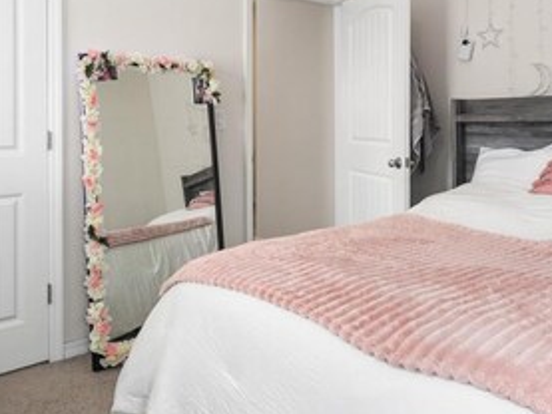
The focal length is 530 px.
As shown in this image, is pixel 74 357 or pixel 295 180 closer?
pixel 74 357

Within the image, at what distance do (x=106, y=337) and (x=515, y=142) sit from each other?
7.62ft

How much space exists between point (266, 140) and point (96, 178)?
183cm

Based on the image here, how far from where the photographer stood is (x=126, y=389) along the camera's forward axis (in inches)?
70.4

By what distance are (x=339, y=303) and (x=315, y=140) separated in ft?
10.2

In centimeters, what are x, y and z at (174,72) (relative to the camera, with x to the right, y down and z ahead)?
(-56, -75, 282)

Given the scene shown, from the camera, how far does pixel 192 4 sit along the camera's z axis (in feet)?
9.43

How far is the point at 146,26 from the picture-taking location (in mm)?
2726

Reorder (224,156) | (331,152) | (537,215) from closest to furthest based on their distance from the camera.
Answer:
1. (537,215)
2. (224,156)
3. (331,152)

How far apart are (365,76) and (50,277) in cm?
215

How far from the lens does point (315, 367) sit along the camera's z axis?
1.18 meters

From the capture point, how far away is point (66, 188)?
102 inches

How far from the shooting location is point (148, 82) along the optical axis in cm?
274

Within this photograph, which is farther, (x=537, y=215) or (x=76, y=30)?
(x=76, y=30)

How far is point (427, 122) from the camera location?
10.5 ft

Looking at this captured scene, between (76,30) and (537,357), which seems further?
(76,30)

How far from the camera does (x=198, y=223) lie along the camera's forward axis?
119 inches

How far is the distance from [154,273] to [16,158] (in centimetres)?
91

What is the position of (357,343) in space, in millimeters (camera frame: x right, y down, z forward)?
(168, 271, 1141)

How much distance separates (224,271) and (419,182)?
2.17 m

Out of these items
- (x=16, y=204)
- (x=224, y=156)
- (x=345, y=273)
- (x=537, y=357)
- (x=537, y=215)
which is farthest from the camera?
(x=224, y=156)

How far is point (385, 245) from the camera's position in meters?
1.86

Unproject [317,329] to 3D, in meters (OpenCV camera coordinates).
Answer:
(0.09, 0.27, 1.25)
